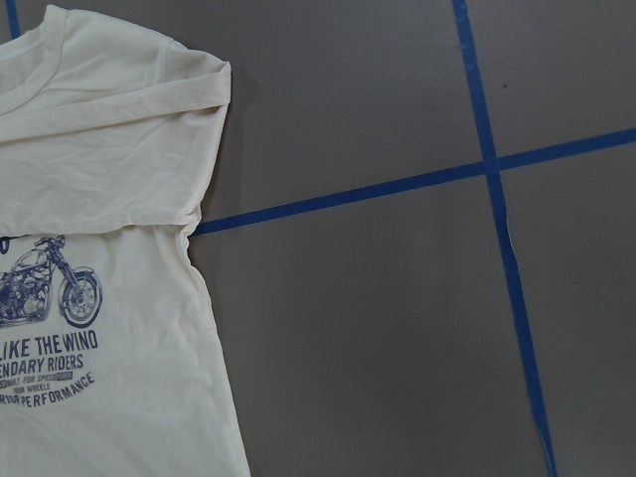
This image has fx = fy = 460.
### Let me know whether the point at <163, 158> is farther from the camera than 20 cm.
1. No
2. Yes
2

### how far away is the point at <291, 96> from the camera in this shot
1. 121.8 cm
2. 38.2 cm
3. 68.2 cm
2

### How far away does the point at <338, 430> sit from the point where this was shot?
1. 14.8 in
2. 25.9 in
1

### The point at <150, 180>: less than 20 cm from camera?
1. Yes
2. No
2

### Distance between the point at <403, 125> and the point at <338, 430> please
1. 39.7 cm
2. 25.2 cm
2

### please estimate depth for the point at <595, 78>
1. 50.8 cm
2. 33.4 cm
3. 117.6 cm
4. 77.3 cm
2

